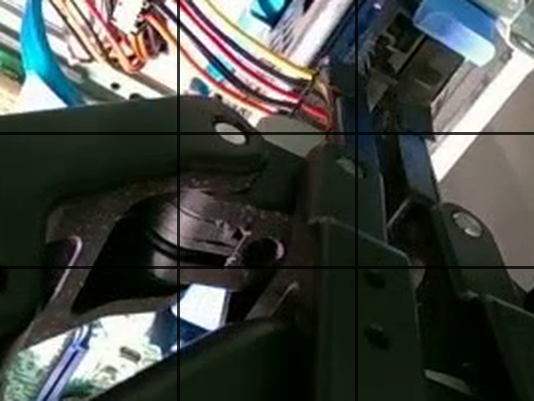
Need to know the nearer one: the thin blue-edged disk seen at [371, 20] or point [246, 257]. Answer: point [246, 257]
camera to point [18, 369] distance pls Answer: 40.6 centimeters
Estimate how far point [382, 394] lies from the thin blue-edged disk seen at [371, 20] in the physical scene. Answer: 10.6 centimeters
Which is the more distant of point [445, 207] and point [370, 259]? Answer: point [445, 207]
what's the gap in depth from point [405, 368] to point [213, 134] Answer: 2.9 centimeters
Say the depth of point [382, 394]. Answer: 7.5 centimeters
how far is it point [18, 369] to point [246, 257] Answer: 32.5 centimeters
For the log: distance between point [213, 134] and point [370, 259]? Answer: 2.9 centimeters
